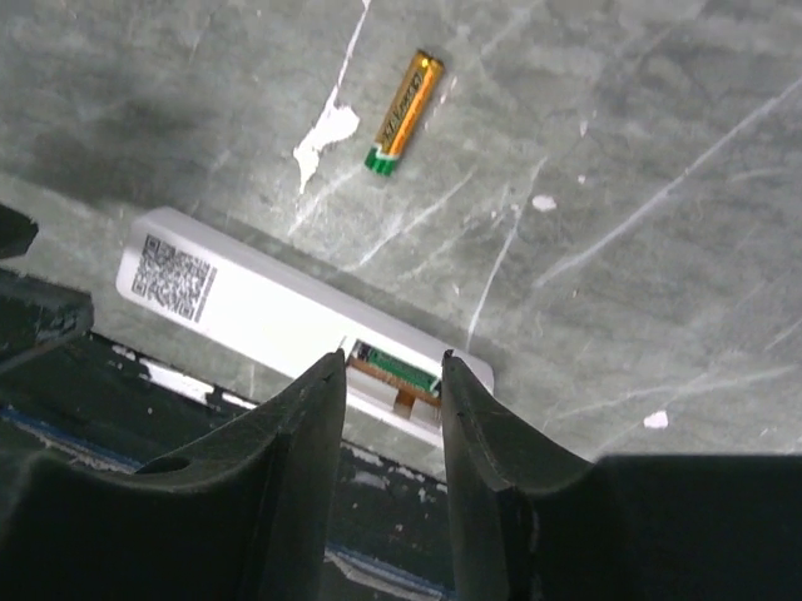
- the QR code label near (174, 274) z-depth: 201 mm
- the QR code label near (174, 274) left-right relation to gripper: left
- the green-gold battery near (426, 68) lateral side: right
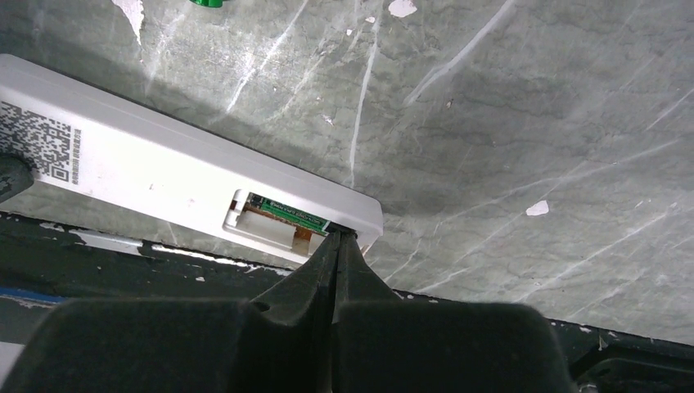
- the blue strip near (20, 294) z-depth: 202 mm
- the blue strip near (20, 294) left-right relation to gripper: left
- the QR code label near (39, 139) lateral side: left
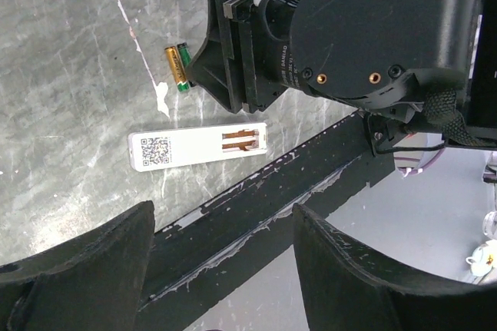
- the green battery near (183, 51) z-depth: 321 mm
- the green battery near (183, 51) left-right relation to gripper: left
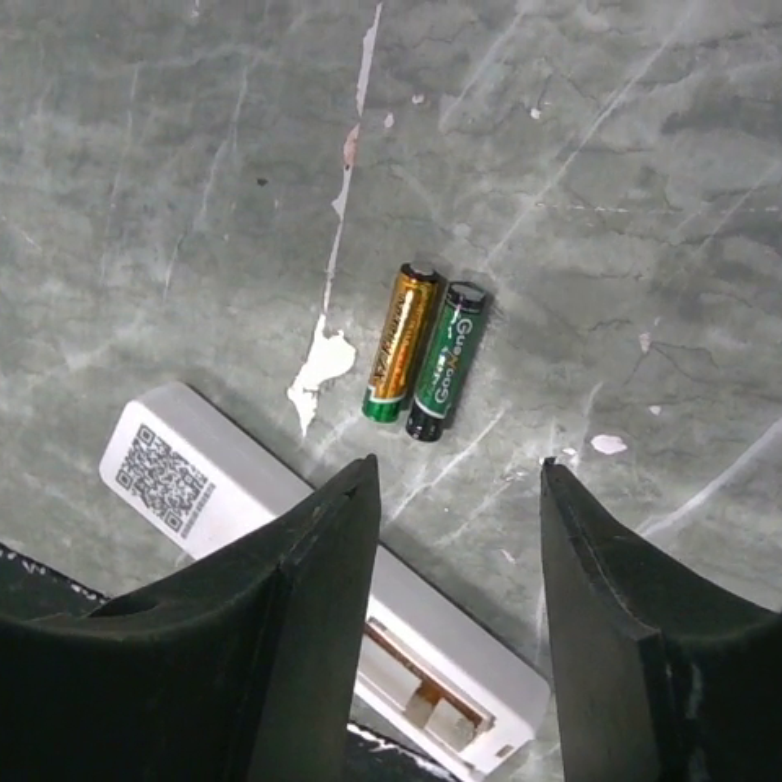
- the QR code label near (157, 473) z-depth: 204 mm
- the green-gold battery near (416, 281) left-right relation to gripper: left
